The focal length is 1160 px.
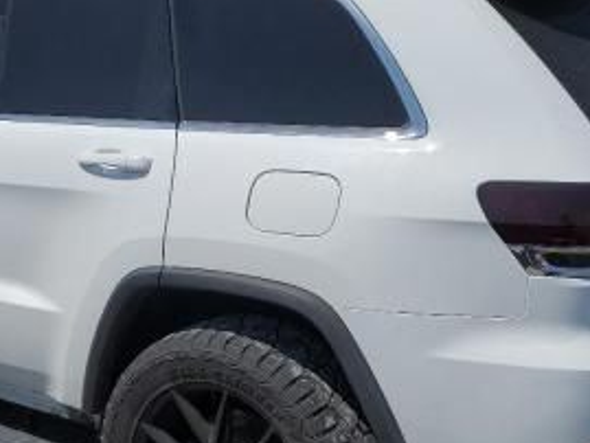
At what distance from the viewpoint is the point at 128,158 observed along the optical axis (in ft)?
10.7

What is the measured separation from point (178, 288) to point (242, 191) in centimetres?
34

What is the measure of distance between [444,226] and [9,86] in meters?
1.62

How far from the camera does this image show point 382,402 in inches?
114

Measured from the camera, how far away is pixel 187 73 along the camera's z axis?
130 inches

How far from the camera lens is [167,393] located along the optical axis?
3.19 meters

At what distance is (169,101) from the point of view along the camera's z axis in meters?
3.30

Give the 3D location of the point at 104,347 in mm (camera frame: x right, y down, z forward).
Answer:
(-559, 370, 3356)

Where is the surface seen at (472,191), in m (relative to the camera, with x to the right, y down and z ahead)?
(0.41, -0.07, 2.77)

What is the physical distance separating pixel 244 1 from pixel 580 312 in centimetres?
126

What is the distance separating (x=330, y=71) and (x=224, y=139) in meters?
0.33

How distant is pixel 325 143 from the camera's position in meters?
2.97

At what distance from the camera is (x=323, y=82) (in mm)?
3077

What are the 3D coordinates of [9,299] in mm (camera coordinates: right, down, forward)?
(-893, 243, 3563)

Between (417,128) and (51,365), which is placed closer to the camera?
(417,128)

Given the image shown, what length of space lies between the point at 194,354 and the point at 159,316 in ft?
1.03

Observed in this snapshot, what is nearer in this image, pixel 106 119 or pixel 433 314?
pixel 433 314

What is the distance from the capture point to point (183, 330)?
10.9ft

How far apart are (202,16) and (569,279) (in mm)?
1293

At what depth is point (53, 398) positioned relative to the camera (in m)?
3.58
